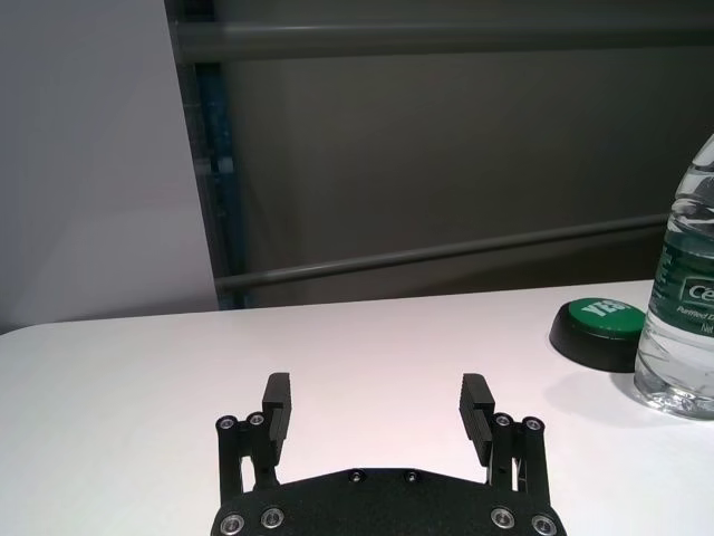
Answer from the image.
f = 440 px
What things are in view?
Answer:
A black gripper, a white table, a green-topped button, a clear bottle with a green label, a pale panel and grey bars.
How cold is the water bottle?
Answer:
I can't tell its temperature from a photo.
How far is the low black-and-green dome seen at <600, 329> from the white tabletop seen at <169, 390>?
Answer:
Approx. 0.360 meters.
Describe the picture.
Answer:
A black two-fingered gripper is open over a white table, with a green-and-black button and a clear bottle with a green label at the right, and a dark grey area with horizontal bars behind.
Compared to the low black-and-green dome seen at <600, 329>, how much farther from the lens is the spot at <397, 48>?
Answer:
Approx. 0.264 meters.
